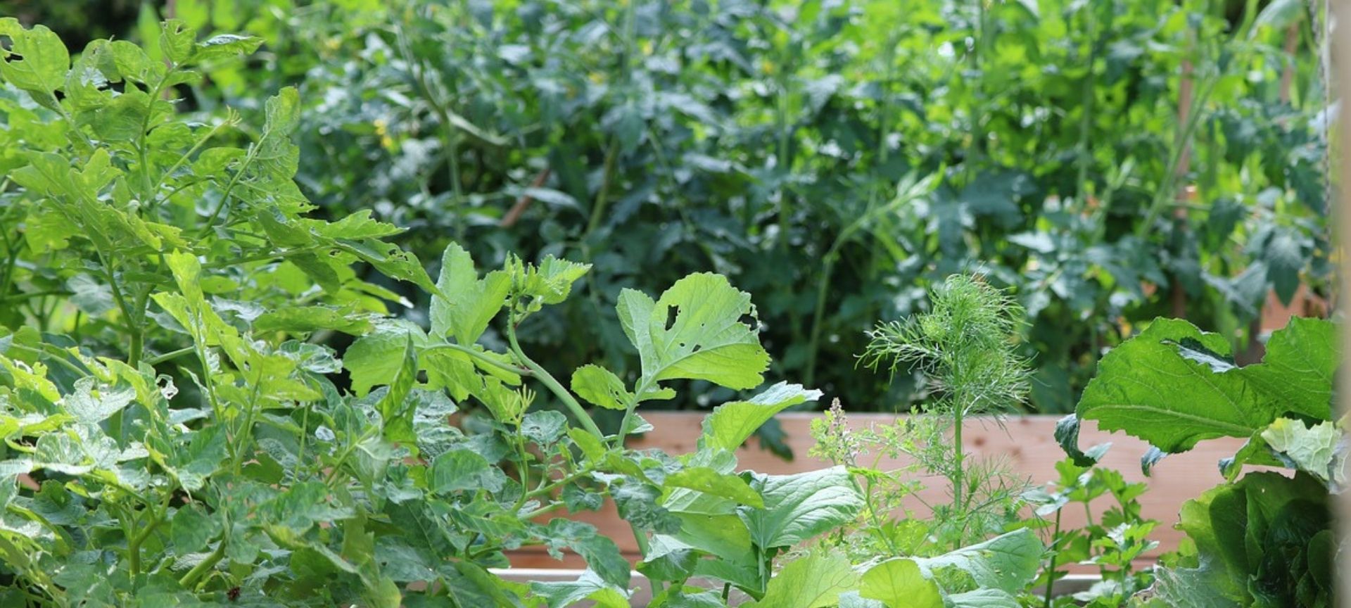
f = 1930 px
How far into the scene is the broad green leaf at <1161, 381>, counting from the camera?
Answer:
2.16m
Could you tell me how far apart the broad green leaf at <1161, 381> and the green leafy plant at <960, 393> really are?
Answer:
0.23m
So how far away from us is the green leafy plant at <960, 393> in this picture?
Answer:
2.16m
